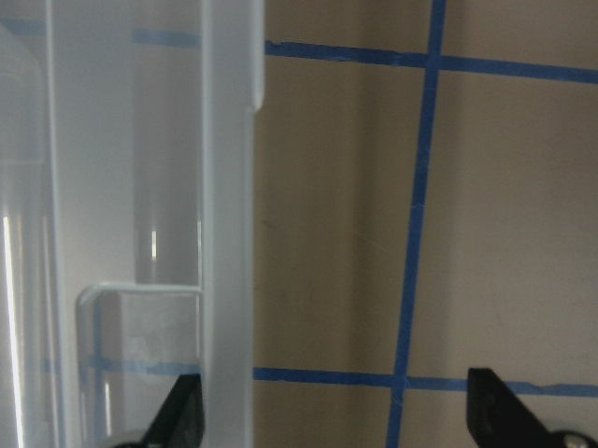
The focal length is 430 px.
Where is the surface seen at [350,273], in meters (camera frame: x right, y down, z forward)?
(0.037, 0.037, 0.326)

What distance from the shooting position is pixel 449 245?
0.326 metres

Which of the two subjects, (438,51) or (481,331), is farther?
(481,331)

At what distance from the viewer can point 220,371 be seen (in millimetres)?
197

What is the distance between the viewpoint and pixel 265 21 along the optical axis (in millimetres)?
303

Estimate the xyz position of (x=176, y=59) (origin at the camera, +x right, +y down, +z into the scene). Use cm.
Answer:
(-8.7, -11.5, 30.3)

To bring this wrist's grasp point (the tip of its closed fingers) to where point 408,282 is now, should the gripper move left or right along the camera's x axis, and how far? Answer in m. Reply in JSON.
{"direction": "right", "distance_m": 0.070}

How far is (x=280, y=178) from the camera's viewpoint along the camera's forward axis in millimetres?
316

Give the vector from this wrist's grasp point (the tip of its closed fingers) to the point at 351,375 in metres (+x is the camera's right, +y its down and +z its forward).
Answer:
(0.027, 0.059, 0.175)

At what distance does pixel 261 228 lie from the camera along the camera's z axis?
1.049ft

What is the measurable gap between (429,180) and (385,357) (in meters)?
0.138

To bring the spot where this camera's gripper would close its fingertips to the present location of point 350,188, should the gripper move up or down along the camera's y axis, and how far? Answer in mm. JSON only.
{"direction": "up", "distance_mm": 84}

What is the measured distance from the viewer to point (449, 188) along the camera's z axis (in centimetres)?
32.1

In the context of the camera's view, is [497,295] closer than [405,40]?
No

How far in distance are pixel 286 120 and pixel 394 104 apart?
0.258 feet

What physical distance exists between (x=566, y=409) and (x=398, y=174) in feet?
0.765

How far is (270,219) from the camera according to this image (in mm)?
319

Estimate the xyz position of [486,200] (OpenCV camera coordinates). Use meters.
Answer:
(0.137, -0.018, 0.322)

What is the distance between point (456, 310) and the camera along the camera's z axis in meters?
0.332

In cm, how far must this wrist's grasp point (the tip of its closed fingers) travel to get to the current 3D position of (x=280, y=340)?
17.5

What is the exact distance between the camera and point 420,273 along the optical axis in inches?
12.89

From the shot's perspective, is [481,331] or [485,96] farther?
[481,331]

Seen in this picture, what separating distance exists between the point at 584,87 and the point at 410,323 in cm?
21.5

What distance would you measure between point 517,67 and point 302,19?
0.518 feet
